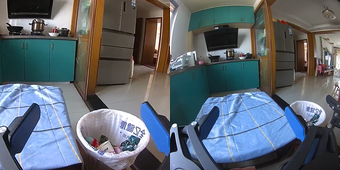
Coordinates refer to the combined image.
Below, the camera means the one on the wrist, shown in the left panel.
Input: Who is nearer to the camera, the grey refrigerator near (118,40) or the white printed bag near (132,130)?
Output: white printed bag
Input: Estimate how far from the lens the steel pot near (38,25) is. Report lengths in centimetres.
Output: 176.5
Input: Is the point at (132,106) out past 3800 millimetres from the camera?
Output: No.
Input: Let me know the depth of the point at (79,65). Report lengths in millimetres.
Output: 1811
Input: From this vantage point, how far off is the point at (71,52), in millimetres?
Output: 1923
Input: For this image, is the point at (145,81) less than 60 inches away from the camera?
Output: No.
